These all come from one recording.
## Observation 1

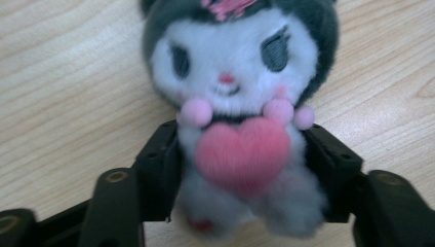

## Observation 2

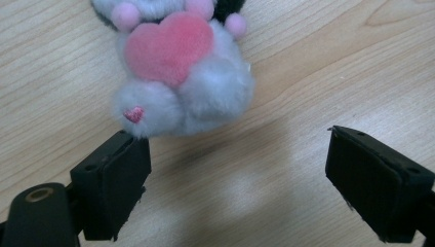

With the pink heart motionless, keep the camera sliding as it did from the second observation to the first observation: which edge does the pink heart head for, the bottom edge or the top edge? The bottom edge
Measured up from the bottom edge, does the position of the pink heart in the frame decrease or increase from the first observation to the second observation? Increase
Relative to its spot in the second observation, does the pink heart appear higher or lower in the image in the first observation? Lower
